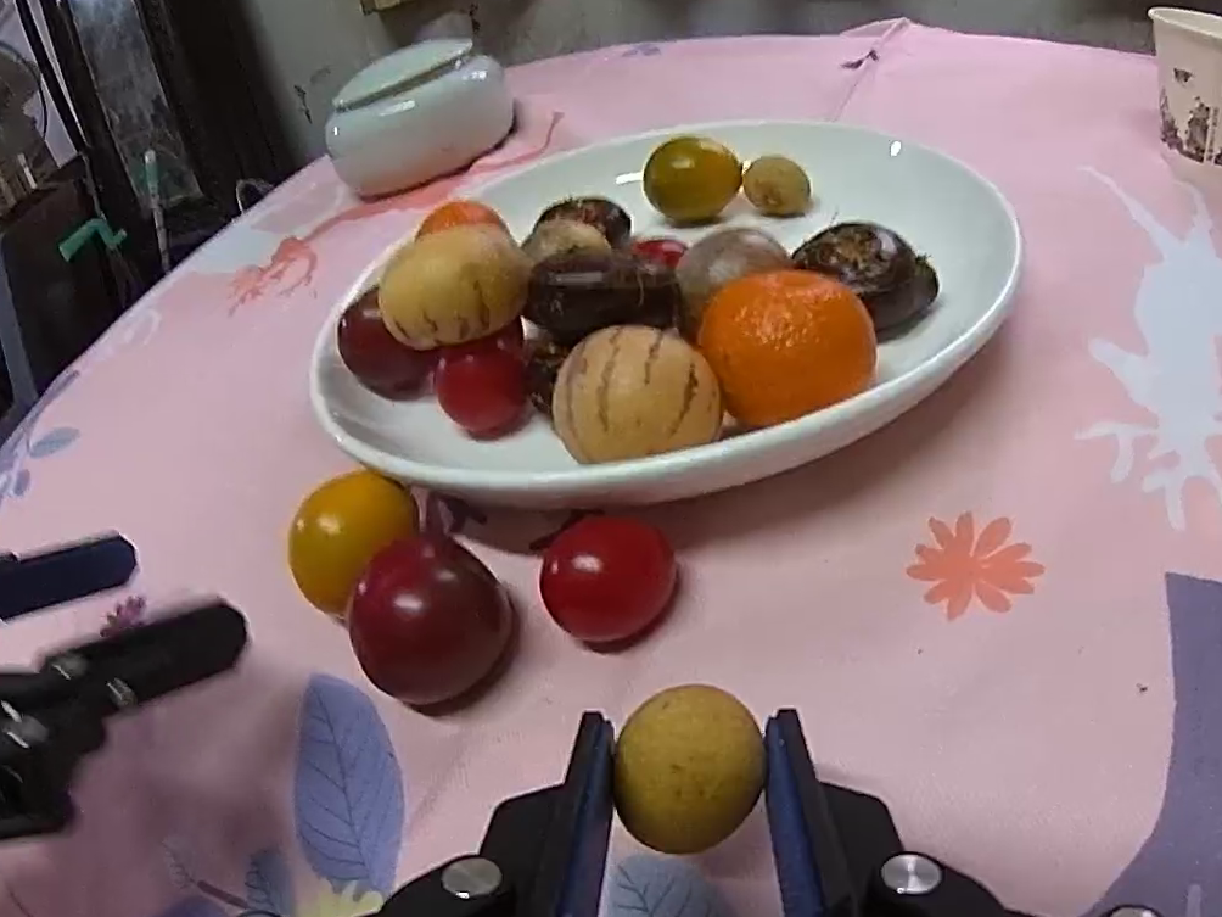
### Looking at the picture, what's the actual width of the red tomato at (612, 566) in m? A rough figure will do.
0.03 m

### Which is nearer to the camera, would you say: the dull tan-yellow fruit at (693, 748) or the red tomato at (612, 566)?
The dull tan-yellow fruit

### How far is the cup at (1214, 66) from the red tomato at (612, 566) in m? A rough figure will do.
0.36 m

